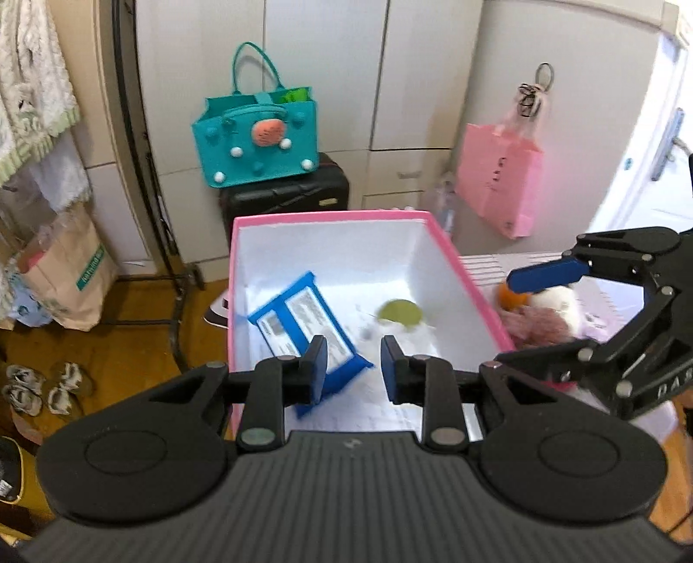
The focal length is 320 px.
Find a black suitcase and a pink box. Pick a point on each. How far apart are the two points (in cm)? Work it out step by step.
Black suitcase: at (286, 195), depth: about 80.8 cm
Pink box: at (459, 277), depth: about 29.1 cm
Offset across the image: about 33.1 cm
Depth offset = 80.8 - 29.1 = 51.7 cm
Total distance = sqrt(offset across the image^2 + depth offset^2) = sqrt(33.1^2 + 51.7^2) = 61.4 cm
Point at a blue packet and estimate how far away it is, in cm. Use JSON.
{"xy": [303, 321], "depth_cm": 31.2}
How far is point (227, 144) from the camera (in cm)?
68.5
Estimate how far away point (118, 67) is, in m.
0.432
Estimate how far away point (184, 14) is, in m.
0.550
